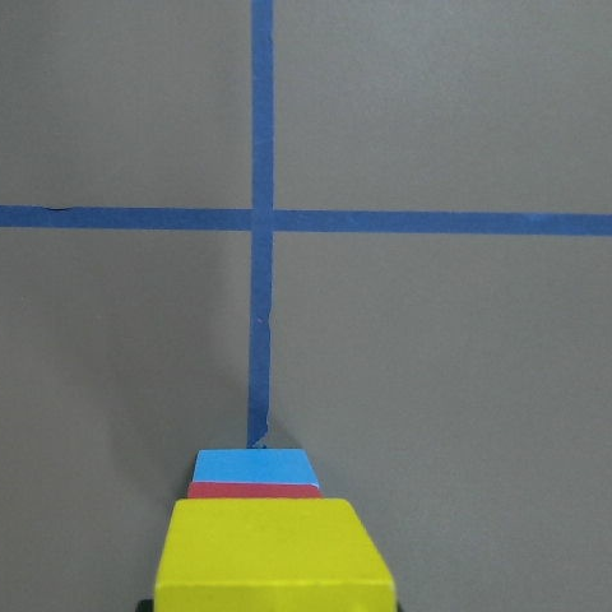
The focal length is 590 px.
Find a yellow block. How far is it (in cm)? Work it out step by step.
Pixel: (239, 555)
Edge pixels: (162, 555), (379, 555)
Apparent size = 379 - 162 = 217 px
Physical size ≈ 5.4 cm
Depth = focal length × physical size / apparent size = 590 × 5.4 / 217 = 14.7 cm
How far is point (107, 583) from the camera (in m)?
0.284
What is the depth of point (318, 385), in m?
0.279
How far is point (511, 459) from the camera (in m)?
0.279
